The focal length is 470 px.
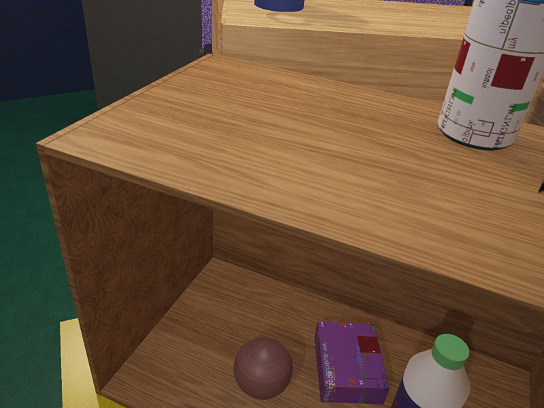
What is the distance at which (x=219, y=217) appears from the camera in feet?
2.206

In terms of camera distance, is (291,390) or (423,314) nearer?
(291,390)

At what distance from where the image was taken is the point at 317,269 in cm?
64.7

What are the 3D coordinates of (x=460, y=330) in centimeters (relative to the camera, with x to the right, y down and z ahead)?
(24.1, 16.2, 60.2)

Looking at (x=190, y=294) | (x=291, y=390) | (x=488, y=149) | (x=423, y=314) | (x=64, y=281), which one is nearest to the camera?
(x=488, y=149)

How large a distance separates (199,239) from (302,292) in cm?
16.6

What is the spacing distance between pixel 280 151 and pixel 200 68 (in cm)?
19.2

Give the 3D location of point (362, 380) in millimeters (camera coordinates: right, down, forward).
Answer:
(101, 197, 526)

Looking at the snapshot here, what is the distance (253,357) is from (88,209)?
9.07 inches

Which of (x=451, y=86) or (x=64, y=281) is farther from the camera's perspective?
(x=64, y=281)

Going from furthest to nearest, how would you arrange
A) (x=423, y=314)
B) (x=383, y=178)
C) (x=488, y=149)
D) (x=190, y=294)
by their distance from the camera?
1. (x=190, y=294)
2. (x=423, y=314)
3. (x=488, y=149)
4. (x=383, y=178)

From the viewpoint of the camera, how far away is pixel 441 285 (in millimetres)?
578

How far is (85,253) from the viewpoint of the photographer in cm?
43.0

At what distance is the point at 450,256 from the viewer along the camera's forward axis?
0.278 metres

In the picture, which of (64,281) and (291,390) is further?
(64,281)

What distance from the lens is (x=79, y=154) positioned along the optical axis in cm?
34.1

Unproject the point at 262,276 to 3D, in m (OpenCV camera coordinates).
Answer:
(-0.014, 0.107, 0.695)

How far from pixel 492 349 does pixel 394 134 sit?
35.5cm

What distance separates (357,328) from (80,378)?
1.097 ft

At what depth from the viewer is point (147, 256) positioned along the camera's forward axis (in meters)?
0.535

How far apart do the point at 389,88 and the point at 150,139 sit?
389mm

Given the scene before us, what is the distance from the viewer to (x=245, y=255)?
0.691 m

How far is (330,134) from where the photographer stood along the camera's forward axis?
0.397 m
